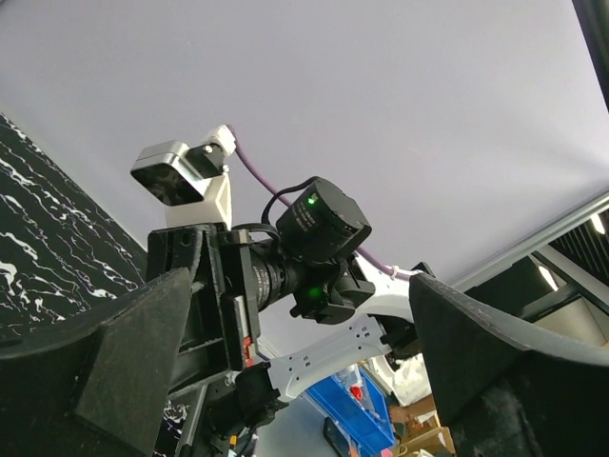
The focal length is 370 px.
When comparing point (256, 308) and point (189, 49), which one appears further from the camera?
point (189, 49)

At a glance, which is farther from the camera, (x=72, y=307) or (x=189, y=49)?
(x=189, y=49)

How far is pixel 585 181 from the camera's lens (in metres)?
0.82

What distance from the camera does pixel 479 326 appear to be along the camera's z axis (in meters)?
0.09

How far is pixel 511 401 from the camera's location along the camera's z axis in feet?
0.24

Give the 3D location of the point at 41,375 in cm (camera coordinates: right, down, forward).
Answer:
(-4.8, 2.6, 6.6)

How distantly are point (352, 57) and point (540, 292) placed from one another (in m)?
0.75

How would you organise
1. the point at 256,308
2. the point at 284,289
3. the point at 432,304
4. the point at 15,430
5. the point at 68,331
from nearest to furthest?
the point at 15,430, the point at 68,331, the point at 432,304, the point at 256,308, the point at 284,289

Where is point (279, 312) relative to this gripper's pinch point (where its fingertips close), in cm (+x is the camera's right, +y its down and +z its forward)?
(-6.6, 18.6, 79.5)

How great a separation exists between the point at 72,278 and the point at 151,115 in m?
0.34

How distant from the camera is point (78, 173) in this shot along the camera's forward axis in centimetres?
72.8

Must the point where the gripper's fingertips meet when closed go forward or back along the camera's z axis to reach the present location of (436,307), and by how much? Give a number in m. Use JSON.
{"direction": "back", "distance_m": 0.032}

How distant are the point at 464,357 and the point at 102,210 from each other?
0.78 meters

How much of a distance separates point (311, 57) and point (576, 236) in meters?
4.70

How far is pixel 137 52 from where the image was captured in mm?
685

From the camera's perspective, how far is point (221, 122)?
73.9cm

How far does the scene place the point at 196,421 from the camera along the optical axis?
1.975ft

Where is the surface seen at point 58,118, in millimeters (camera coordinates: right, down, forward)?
(-487, -223, 723)

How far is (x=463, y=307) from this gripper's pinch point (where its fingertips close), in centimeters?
6.5

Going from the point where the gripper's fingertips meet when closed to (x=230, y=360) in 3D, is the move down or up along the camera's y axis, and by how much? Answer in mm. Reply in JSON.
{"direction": "down", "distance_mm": 66}

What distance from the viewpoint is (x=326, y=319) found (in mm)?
365

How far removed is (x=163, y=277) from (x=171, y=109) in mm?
681

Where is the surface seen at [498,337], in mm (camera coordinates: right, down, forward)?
(43, 24, 82)

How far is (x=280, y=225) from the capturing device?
316mm

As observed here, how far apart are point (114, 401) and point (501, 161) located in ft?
2.85

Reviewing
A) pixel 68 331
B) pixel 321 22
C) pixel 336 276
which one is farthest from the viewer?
pixel 321 22

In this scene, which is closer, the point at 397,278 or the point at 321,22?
the point at 397,278
